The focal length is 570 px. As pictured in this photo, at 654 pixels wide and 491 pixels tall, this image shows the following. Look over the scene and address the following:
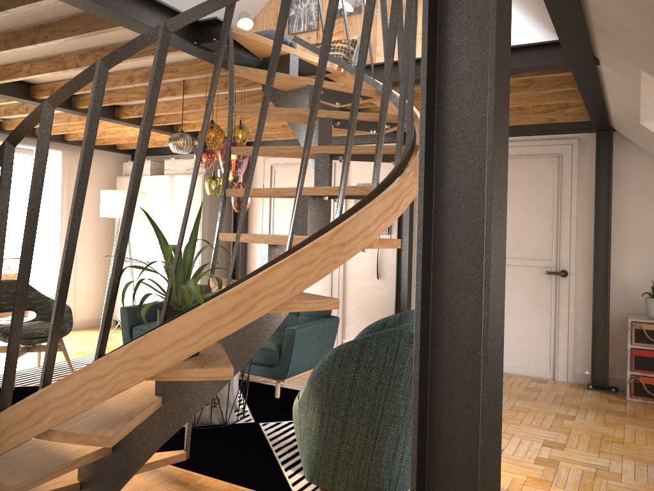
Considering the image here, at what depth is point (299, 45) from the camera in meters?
4.06

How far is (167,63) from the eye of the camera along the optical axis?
3954 millimetres

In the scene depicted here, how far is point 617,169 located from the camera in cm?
521

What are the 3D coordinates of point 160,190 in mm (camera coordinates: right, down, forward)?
(-2109, -387, 7174)

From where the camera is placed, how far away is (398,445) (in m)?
2.75

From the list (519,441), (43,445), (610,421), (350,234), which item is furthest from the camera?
(610,421)

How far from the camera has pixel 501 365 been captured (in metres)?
1.08

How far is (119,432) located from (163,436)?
0.43 metres

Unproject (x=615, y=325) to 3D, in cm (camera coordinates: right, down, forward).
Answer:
(264, 95, 519)

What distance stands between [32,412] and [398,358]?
1.55 metres

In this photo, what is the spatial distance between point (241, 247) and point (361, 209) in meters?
5.06

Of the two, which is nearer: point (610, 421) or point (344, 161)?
point (344, 161)

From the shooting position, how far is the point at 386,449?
2747 mm

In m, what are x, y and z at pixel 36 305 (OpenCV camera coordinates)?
(-2.71, 0.79, 5.27)

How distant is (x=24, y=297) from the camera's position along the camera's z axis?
2085 millimetres

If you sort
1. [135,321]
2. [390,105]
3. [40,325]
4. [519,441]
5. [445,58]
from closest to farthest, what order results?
[445,58], [390,105], [519,441], [40,325], [135,321]

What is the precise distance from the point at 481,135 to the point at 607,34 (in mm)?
1968

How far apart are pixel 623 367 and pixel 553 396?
0.82m

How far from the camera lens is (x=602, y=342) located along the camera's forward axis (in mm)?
5156

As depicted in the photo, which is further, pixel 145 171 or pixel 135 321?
pixel 145 171

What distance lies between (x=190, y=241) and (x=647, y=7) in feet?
6.03

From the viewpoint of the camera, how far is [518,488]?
306 cm

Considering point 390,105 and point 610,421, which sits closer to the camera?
point 390,105
